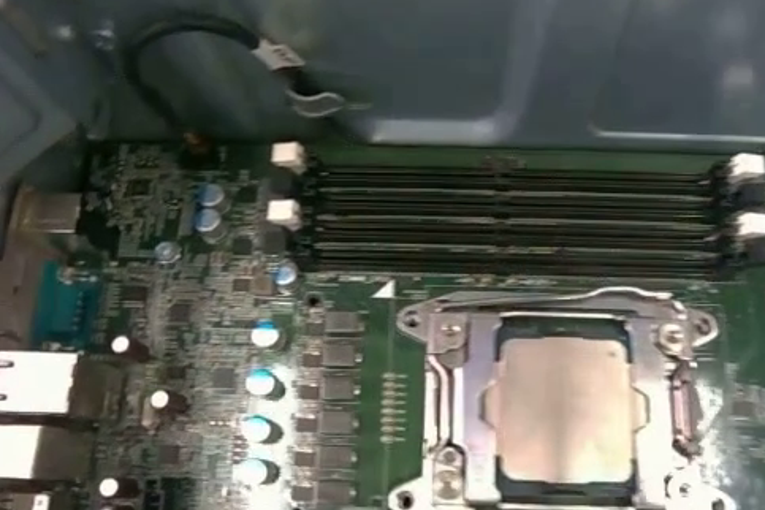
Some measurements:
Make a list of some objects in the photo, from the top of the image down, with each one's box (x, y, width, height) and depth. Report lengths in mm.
black cable: [120, 14, 202, 136], 194 mm
cylindrical capacitor: [196, 184, 34, 30], 205 mm
cylindrical capacitor: [195, 209, 33, 35], 202 mm
cylindrical capacitor: [271, 260, 28, 35], 198 mm
cylindrical capacitor: [250, 320, 35, 28], 193 mm
cylindrical capacitor: [109, 334, 41, 29], 188 mm
cylindrical capacitor: [245, 367, 40, 32], 189 mm
cylindrical capacitor: [149, 388, 39, 27], 184 mm
cylindrical capacitor: [241, 415, 41, 28], 186 mm
cylindrical capacitor: [233, 458, 46, 28], 183 mm
cylindrical capacitor: [98, 477, 43, 22], 178 mm

